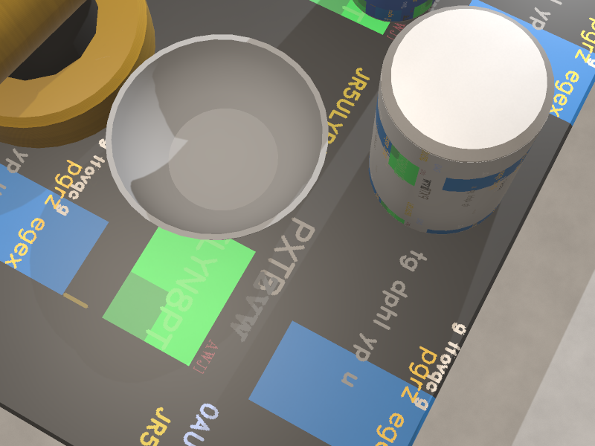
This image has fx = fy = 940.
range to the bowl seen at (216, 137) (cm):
50.8
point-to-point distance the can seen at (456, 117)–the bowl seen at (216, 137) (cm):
15.9
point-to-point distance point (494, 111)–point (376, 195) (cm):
11.2
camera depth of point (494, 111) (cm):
39.4
